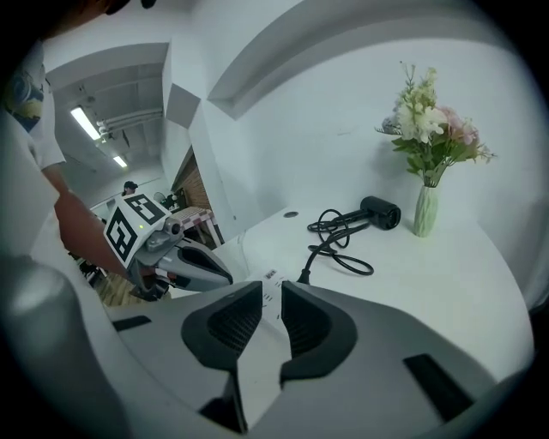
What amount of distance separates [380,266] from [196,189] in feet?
8.021

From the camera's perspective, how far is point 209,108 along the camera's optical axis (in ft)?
1.910

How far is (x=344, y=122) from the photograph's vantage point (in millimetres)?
358

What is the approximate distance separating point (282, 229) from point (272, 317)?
330mm

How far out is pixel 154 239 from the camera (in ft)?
0.444

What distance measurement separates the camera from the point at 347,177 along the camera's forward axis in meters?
0.433

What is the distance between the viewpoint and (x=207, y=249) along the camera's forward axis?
0.214 m

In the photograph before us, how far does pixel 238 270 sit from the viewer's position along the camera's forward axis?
312 millimetres

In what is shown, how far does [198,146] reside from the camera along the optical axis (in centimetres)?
78.8

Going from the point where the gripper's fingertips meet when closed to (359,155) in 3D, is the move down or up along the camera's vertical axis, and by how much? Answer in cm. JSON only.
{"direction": "up", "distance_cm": 26.4}

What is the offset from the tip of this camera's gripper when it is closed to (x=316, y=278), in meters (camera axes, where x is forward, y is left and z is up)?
(0.128, -0.090, -0.067)

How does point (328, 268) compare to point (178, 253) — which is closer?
point (178, 253)

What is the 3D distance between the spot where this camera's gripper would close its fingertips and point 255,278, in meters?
0.145

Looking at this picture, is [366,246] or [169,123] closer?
[366,246]

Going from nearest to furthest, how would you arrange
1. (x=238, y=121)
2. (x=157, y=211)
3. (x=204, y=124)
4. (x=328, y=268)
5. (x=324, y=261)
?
(x=157, y=211) < (x=328, y=268) < (x=324, y=261) < (x=204, y=124) < (x=238, y=121)

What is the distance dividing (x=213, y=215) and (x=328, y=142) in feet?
4.238

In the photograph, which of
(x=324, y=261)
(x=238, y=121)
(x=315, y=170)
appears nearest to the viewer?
(x=324, y=261)

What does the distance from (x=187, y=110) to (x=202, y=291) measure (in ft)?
3.505

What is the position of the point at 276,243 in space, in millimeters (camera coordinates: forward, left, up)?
(387, -6, -81)

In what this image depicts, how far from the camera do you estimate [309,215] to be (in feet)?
1.732

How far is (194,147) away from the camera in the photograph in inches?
34.01

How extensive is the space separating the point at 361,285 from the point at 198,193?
2.324m

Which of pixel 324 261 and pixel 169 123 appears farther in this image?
pixel 169 123

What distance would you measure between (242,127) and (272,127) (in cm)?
25.6

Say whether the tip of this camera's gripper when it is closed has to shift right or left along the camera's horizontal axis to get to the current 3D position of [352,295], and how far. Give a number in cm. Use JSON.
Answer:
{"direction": "right", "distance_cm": 13.6}

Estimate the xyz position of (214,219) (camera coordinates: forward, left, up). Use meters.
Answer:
(1.372, 0.667, -0.020)

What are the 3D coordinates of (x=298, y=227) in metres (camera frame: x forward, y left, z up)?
(0.449, -0.085, -0.037)
